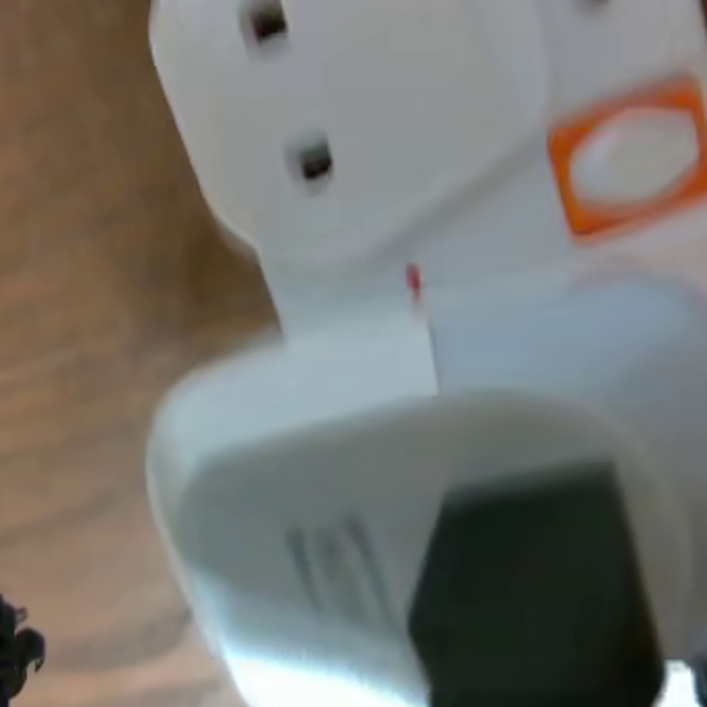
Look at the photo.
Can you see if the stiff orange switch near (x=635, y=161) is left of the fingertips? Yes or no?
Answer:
no
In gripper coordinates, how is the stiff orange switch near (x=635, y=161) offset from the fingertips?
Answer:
right: 4.0 cm, then up: 6.0 cm, then forward: 1.7 cm
